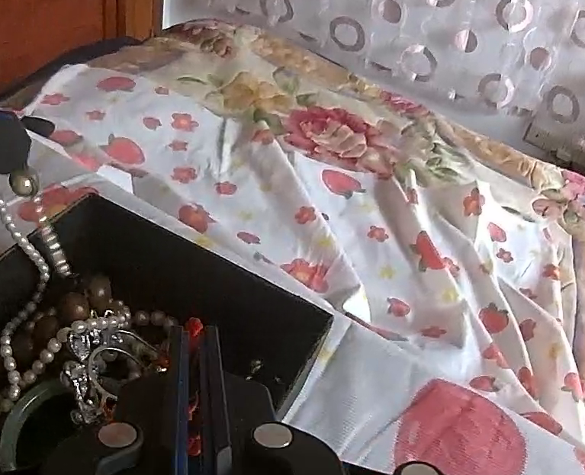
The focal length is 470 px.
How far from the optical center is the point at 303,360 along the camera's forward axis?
165 millimetres

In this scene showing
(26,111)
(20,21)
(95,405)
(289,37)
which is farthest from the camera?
(289,37)

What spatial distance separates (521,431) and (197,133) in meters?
0.77

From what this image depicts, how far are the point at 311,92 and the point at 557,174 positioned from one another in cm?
65.8

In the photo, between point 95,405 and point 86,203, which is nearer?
point 95,405

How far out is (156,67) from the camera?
976 mm

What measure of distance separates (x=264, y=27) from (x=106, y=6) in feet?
3.28

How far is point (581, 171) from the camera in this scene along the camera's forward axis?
164.6 centimetres

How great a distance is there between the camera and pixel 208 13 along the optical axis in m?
2.00

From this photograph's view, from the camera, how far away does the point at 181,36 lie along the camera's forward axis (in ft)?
3.78

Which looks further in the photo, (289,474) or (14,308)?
(14,308)

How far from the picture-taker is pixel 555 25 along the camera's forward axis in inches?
56.93

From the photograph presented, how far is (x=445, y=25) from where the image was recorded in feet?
5.38

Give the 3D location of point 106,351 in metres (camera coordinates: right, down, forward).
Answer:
(-0.073, 0.047, 0.175)

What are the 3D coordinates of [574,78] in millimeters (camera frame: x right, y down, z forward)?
(1135, -585, 1519)

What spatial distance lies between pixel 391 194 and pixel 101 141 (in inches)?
20.25

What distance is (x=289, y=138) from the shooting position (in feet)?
2.98

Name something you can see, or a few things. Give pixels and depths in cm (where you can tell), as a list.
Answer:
- open black box [120, 239]: 20.4 cm
- pearl strand [8, 351]
- green bangle [28, 429]
- silvery ornament [89, 361]: 16.5 cm
